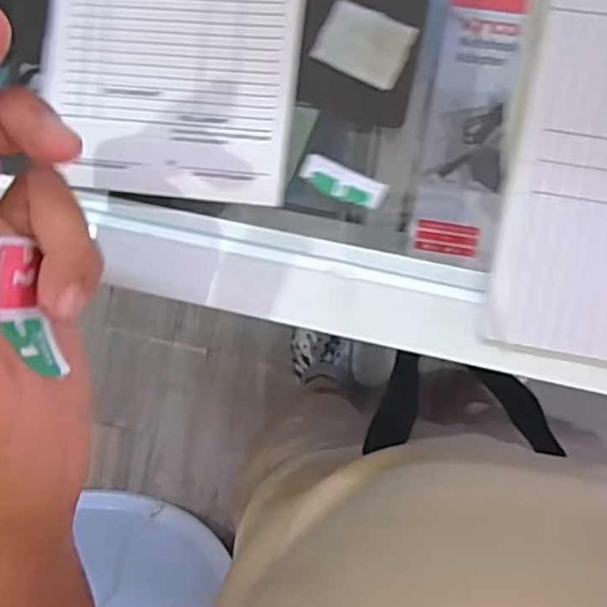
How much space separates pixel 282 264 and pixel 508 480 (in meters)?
0.186

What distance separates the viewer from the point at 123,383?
1427 millimetres

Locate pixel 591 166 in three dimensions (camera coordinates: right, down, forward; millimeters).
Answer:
(110, -53, 260)

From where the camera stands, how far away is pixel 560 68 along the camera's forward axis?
25.5 centimetres

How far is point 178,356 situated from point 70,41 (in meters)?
1.155

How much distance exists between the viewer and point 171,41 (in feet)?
0.897

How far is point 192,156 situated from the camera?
27.7 centimetres

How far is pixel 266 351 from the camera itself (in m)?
1.363

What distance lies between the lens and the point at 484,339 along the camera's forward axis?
0.896 feet

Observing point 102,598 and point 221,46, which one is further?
point 102,598

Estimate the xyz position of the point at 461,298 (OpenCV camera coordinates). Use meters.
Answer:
(0.063, -0.002, 0.273)

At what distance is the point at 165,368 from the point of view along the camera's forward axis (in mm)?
1410

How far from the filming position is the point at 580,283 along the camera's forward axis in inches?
10.42

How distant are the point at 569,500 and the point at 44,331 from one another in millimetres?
256

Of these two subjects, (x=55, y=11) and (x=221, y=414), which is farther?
(x=221, y=414)

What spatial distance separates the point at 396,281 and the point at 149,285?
10.5 centimetres

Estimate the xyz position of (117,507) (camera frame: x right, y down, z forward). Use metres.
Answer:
(-0.370, 0.400, 1.309)

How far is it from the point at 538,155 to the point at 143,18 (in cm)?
17.2

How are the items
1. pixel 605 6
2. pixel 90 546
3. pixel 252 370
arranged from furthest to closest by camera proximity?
pixel 252 370, pixel 90 546, pixel 605 6

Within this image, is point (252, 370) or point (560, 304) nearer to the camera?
point (560, 304)

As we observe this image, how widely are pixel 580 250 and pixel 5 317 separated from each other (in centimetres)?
21.3

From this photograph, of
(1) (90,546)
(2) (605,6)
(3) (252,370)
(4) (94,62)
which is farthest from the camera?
(3) (252,370)

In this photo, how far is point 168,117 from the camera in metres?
0.275
